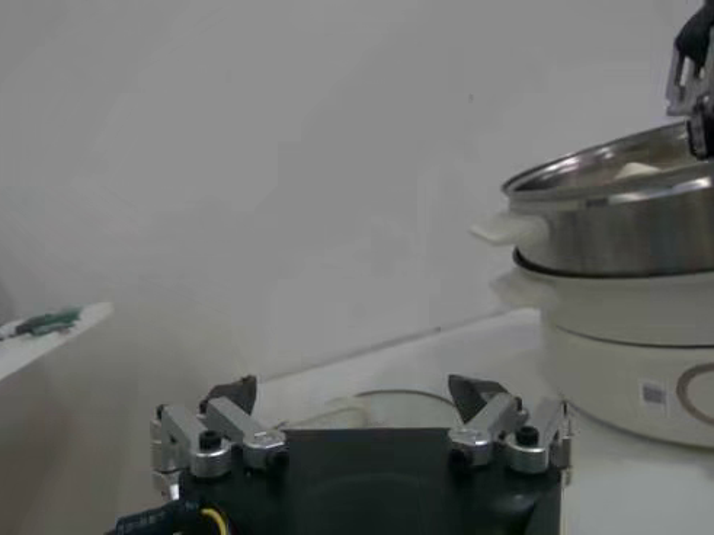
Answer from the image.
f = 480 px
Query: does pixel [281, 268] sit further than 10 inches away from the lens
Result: yep
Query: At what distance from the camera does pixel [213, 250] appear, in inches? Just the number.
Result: 28.7
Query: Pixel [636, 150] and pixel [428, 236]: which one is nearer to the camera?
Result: pixel [636, 150]
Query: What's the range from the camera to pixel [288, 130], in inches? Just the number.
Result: 27.3
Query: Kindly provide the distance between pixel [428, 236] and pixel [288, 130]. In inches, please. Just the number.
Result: 10.3
